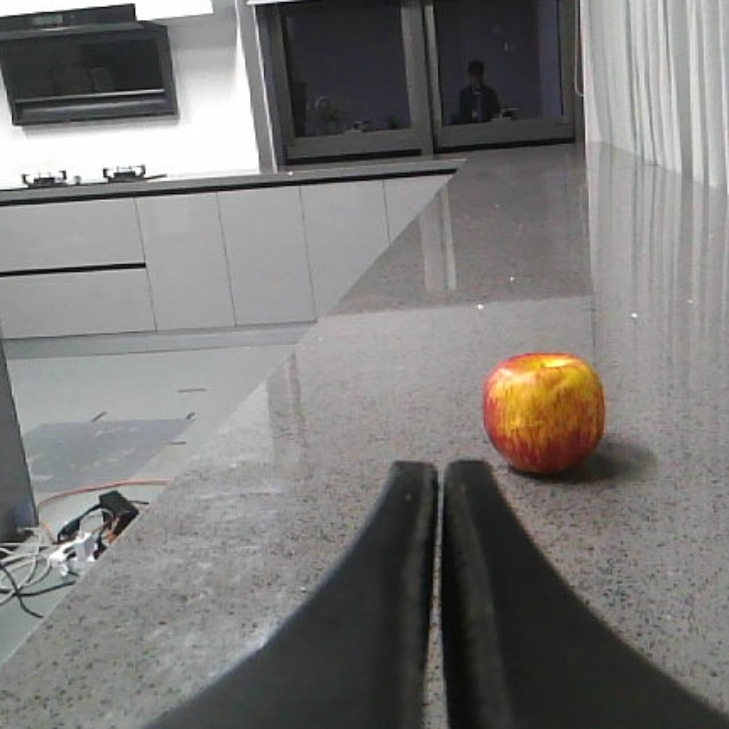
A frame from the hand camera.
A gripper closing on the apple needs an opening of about 0.069 m.
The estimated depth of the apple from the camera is 0.466 m.
